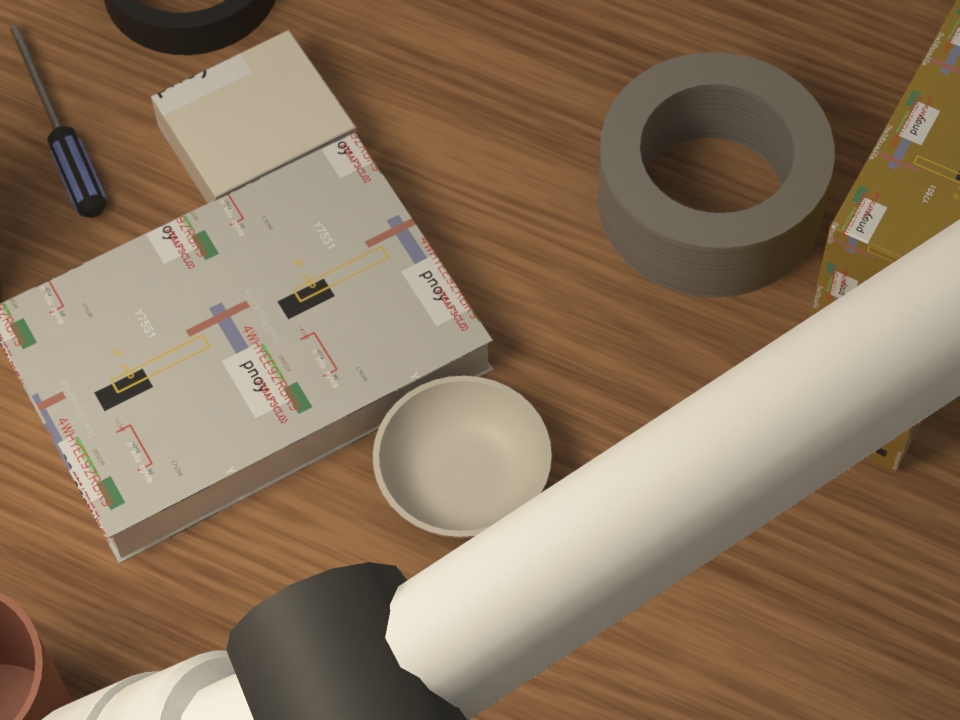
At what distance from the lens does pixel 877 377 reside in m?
0.711

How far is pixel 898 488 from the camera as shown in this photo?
3.534ft

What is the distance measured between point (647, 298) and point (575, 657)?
0.636 feet

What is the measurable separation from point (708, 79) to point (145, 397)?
0.321m

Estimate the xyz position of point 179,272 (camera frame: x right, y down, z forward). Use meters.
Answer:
(-0.147, -0.043, 1.106)

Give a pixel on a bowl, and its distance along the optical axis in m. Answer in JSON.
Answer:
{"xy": [461, 455], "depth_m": 1.085}

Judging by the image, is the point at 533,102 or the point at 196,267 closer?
the point at 196,267

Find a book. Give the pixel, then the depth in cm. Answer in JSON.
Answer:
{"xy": [238, 344], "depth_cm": 108.6}

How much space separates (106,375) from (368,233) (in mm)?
146

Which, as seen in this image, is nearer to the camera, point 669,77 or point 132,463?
point 132,463

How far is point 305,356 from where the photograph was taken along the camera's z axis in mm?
1082

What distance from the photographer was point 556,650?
71.1 centimetres

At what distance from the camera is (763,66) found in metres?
1.136

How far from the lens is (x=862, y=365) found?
711 mm

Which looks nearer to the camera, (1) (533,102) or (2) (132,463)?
(2) (132,463)

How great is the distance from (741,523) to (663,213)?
1.316 feet

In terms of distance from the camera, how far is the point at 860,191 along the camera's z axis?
3.099 ft

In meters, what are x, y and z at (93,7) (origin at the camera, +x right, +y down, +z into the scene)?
(-0.209, -0.190, 1.222)

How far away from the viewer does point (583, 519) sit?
2.317 feet
